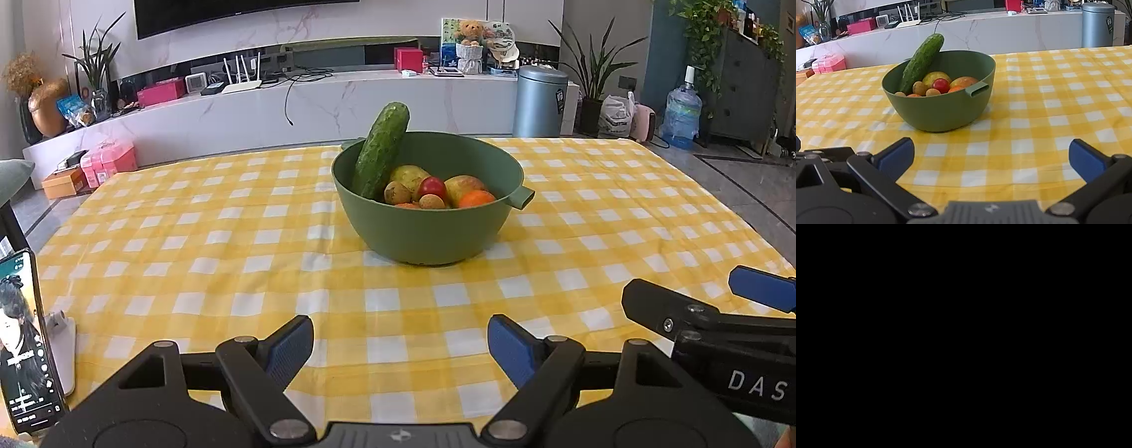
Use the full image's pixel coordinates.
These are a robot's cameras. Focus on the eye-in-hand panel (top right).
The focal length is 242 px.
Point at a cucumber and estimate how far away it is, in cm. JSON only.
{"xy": [922, 62], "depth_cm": 43.6}
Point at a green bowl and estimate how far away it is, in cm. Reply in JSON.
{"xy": [938, 114], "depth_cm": 33.9}
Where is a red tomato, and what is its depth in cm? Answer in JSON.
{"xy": [940, 85], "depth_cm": 39.8}
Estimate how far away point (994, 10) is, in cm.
202.3
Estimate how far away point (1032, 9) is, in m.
1.891
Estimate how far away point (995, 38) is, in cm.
185.4
